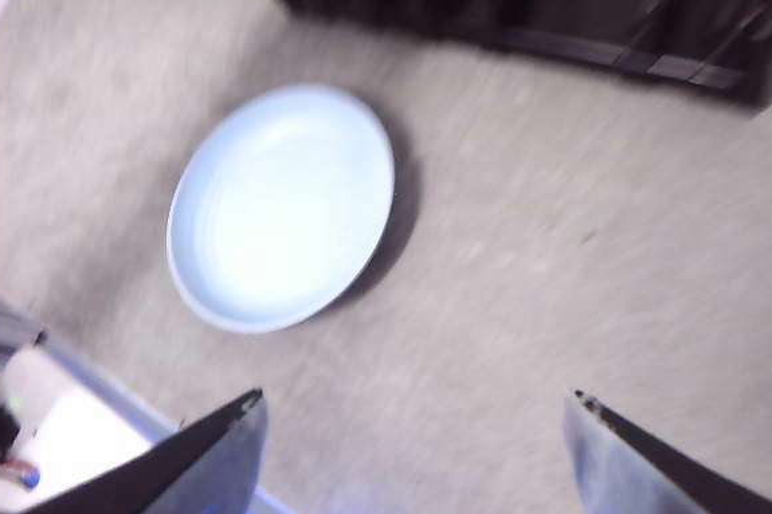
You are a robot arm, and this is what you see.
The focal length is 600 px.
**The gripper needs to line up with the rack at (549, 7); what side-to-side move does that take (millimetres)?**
right by 91 mm

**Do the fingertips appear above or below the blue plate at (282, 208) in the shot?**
below

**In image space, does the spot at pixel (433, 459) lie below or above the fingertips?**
below

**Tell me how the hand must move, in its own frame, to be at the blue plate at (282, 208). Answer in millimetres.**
left by 115 mm, down by 44 mm, forward by 361 mm

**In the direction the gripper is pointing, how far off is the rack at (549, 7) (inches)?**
14.7 in

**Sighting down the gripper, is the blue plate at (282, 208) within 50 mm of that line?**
no

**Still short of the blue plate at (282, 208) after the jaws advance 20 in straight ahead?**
no

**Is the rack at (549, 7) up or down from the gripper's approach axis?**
up

